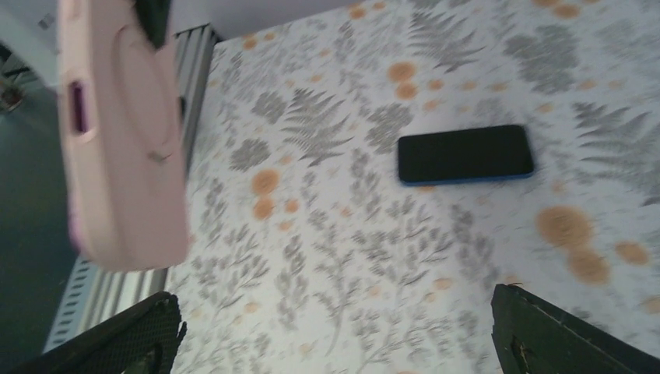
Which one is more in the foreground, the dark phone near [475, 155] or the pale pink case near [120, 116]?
the pale pink case
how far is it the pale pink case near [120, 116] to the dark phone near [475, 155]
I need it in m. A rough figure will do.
around 0.35 m
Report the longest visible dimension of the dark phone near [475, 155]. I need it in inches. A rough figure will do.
around 6 in
